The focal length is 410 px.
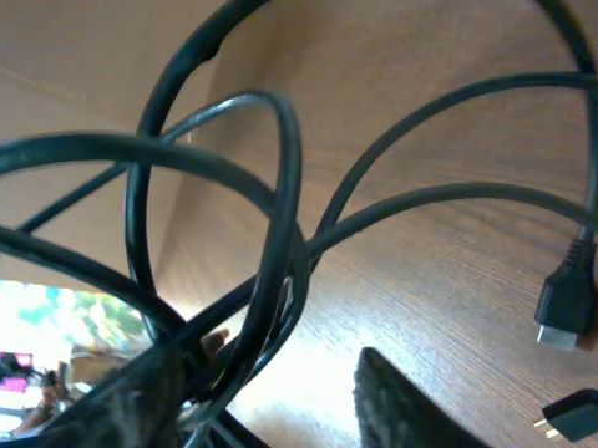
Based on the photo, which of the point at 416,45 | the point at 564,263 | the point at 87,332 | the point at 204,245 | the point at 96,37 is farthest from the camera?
the point at 87,332

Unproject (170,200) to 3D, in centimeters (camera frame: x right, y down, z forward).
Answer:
(-30.6, -5.4, 93.8)

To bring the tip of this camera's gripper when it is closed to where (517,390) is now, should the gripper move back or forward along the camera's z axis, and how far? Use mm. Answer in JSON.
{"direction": "forward", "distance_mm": 122}

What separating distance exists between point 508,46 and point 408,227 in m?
0.135

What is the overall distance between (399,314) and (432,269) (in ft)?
0.137

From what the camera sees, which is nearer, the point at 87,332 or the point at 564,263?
the point at 564,263

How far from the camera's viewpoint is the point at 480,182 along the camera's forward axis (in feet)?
0.803

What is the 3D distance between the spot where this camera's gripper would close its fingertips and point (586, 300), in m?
0.169

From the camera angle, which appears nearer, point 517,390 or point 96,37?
point 517,390

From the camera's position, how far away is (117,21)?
0.774m

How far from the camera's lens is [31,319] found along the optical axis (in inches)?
91.83

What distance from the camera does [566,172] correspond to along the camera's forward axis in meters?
0.222

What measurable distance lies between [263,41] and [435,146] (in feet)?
1.548

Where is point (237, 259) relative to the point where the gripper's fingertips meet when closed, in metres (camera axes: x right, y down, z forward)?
(-0.080, 0.015, 0.463)

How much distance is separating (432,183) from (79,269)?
0.262 m

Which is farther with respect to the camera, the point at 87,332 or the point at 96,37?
the point at 87,332

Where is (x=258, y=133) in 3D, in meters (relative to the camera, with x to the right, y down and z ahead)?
(-0.061, -0.134, 0.598)

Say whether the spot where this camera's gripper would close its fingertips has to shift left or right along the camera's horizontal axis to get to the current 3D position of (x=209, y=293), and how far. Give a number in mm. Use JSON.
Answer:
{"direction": "left", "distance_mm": 132}

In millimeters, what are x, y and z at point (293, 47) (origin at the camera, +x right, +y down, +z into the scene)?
(-9, -247, 564)

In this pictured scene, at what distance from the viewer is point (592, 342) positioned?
195 millimetres

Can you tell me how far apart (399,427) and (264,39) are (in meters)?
0.694

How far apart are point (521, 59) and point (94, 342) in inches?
113.17

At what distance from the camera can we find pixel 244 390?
1.503 ft

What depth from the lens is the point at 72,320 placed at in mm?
2470

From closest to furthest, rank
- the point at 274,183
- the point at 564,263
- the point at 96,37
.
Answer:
the point at 564,263, the point at 274,183, the point at 96,37

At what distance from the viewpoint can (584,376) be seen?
0.637 ft

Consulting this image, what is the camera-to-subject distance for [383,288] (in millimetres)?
315
